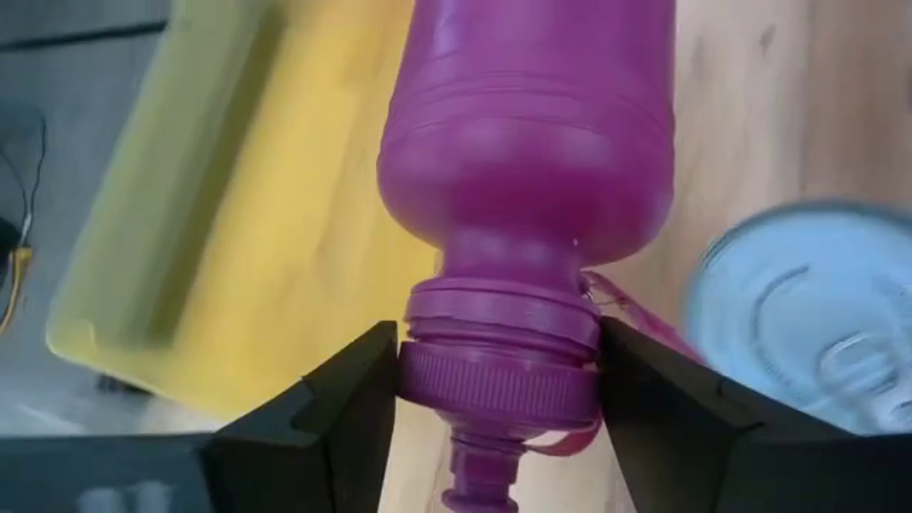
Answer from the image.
(1) What lateral correction lines the TCP up with the can at pixel (805, 328), in cm?
Solution: right by 10 centimetres
(2) How far is the can at pixel (805, 328) from me, looking through this camera, in cm?
Solution: 14 centimetres
